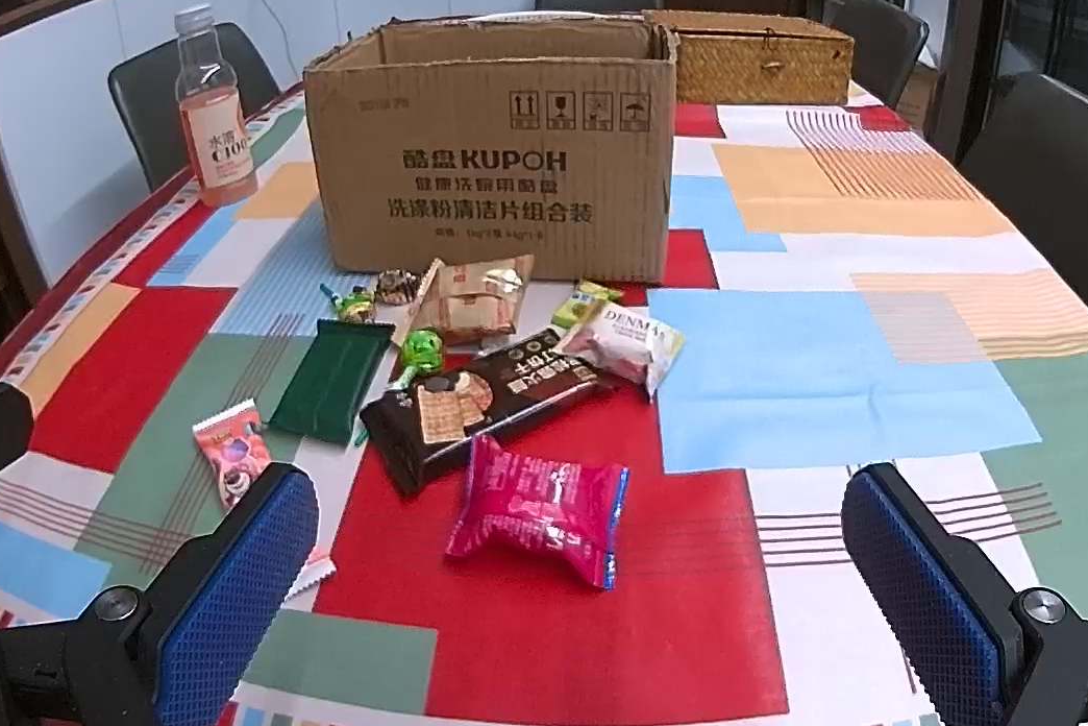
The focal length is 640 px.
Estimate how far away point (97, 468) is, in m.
0.279
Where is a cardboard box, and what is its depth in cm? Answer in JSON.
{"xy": [456, 139], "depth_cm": 38.0}
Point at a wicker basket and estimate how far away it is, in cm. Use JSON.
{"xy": [735, 58], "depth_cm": 73.8}
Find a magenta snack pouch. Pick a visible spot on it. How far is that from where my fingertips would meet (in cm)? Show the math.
Where the fingertips would meet: at (585, 454), depth ≈ 12.9 cm
Magenta snack pouch: at (520, 502), depth ≈ 24.8 cm
Forward = object depth - fingertip depth = 24.8 - 12.9 = 11.9 cm
Right of the fingertips ≈ -2.5 cm
Down from the fingertips ≈ 5.4 cm
Straight-line distance = sqrt(forward^2 + right^2 + down^2) = sqrt(11.9^2 + (-2.5)^2 + 5.4^2) = 13.3 cm
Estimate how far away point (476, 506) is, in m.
0.254
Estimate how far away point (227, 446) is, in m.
0.290
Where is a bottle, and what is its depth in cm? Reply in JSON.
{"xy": [207, 92], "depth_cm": 50.9}
